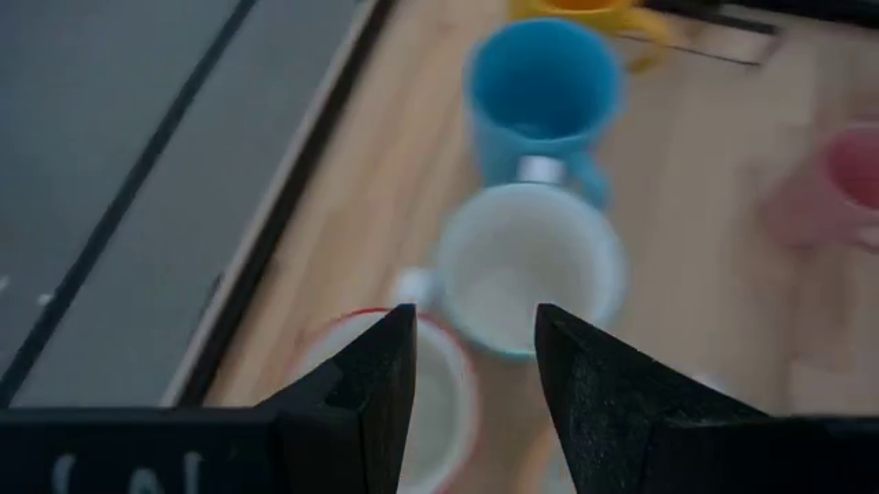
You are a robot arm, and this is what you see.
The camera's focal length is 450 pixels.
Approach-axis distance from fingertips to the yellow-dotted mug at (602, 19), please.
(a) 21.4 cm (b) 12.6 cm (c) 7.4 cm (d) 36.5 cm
a

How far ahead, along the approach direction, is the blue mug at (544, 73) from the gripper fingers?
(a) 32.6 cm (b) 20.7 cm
b

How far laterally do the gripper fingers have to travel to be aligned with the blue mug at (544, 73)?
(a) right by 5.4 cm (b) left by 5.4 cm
a

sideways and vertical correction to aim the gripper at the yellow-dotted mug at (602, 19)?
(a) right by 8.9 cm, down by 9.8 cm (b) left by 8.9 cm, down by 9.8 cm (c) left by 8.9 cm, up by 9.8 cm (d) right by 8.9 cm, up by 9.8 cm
d

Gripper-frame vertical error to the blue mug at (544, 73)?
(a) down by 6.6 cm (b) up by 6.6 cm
b

